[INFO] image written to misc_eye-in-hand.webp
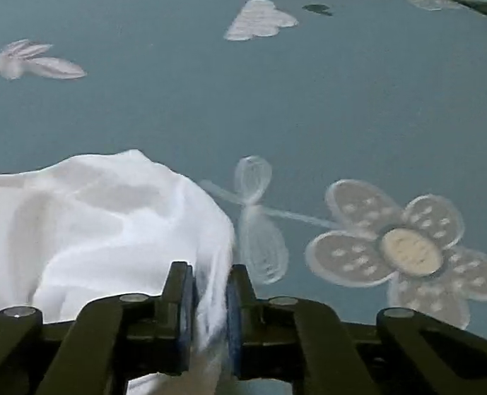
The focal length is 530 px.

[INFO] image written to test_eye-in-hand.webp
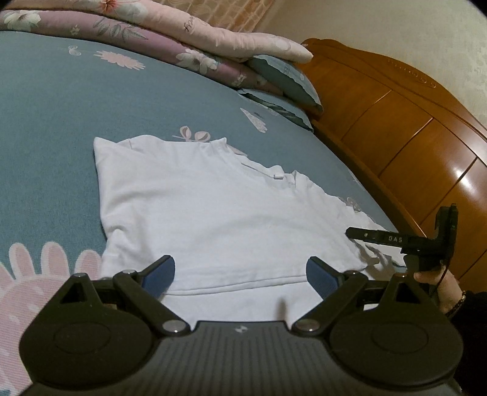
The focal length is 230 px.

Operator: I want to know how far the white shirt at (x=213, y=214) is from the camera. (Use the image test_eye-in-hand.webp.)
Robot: 20.7 centimeters
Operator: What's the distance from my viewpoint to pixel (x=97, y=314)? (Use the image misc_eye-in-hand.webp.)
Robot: 9.3 centimeters
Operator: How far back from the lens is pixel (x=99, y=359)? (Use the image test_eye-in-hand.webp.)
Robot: 3.9 centimeters
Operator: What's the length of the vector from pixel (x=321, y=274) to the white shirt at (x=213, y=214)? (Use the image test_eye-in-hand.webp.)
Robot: 11.7 centimeters
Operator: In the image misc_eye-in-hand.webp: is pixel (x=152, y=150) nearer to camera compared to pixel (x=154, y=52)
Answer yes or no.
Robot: Yes
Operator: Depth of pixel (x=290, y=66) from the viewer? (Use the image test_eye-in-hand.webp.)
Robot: 81.9 centimeters
